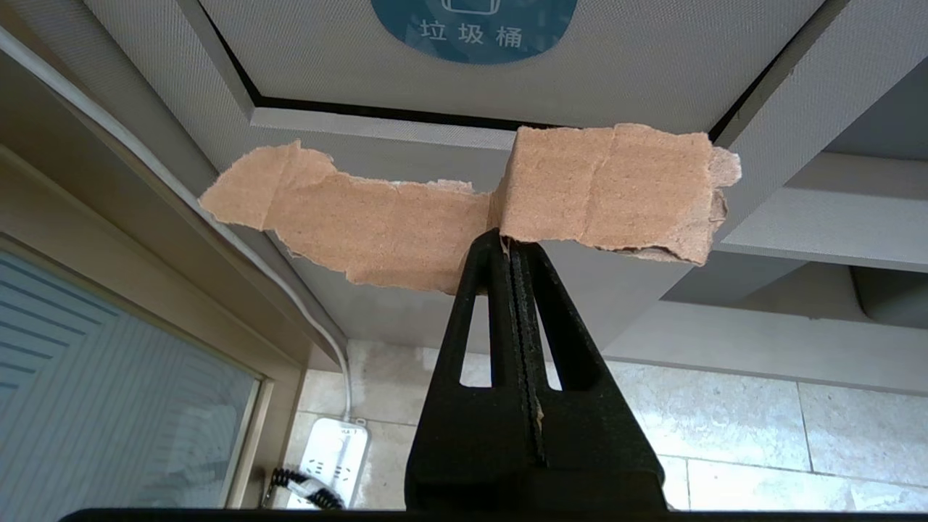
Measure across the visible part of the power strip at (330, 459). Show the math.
True size ≈ 9.2 cm
Opposite edges: (304, 452), (361, 468)
Apparent size = √((361 - 304)² + (468 - 452)²) = 59 px
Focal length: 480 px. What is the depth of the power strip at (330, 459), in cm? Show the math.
Depth = focal length × true size / apparent size = 480 × 9.2 / 59 = 74.8 cm
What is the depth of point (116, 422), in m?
0.407
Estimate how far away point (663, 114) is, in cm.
26.3
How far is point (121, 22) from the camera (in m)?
0.219
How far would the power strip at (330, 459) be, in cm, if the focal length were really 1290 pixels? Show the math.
Depth = focal length × true size / apparent size = 1290 × 9.2 / 59 = 201.2 cm
